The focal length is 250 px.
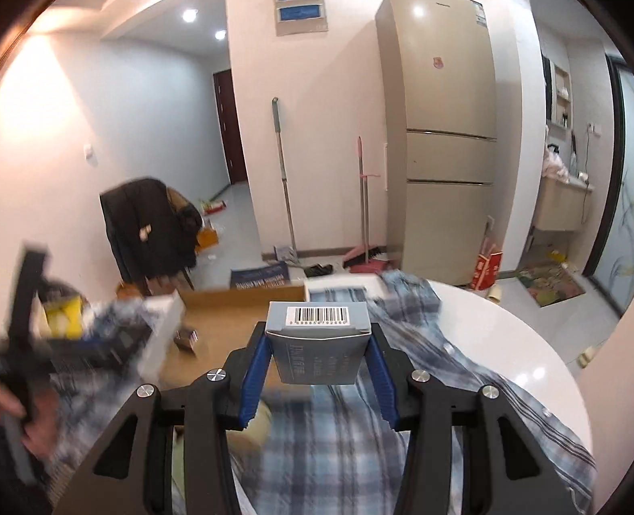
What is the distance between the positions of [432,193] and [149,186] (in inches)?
61.41

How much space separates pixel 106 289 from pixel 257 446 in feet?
6.690

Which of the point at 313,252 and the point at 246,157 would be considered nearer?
the point at 246,157

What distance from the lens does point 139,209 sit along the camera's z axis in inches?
45.95

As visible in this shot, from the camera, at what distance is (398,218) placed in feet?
4.426

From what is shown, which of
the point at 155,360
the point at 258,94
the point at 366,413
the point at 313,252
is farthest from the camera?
the point at 313,252

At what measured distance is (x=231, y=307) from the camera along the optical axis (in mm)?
405

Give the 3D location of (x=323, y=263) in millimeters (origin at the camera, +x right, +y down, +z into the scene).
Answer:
(48, 42, 1783)

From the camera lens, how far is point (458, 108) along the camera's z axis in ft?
2.818

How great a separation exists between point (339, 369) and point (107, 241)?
2.197m

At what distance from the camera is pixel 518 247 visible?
1.303 metres

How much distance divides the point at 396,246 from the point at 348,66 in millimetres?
1174

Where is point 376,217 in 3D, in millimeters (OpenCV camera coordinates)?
(416, -280, 1679)

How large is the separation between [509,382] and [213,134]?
14.201 feet

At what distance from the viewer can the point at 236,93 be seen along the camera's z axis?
127.3 cm

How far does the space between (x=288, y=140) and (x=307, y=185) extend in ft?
1.076

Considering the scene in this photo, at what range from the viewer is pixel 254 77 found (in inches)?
48.14

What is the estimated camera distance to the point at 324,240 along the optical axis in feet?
5.927

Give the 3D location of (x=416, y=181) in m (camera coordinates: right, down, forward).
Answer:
(0.480, -0.370, 1.089)

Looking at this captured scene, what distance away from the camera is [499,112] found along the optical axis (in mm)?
1018

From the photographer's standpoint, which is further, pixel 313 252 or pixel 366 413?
pixel 313 252

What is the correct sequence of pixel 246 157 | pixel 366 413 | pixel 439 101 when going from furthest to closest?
pixel 246 157, pixel 439 101, pixel 366 413
